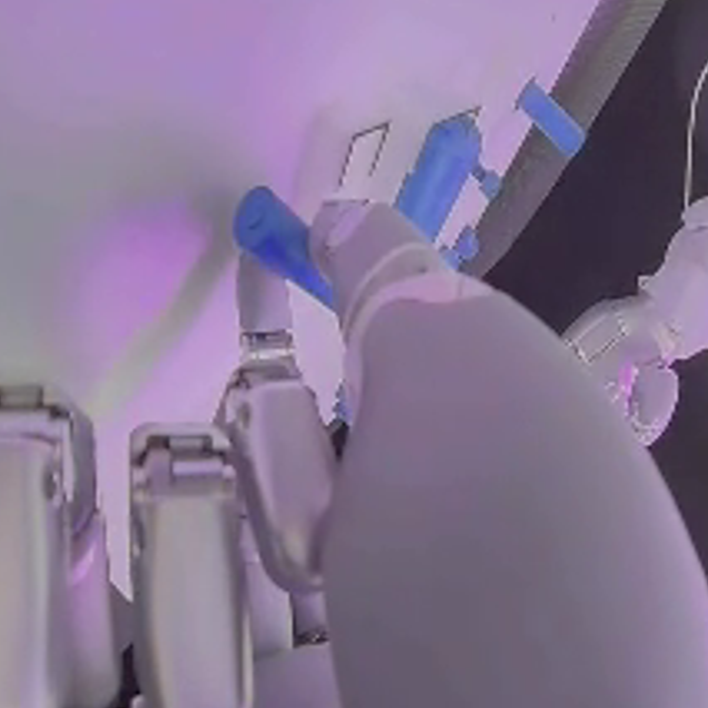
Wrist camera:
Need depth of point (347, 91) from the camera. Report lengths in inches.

about 5.1 in

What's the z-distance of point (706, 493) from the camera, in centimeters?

about 90.0 cm

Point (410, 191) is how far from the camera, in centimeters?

about 15.6 cm

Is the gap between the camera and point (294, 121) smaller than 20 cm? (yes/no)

yes

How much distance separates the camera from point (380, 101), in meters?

about 0.144 m

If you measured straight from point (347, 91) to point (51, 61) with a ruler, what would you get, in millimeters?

about 88 mm

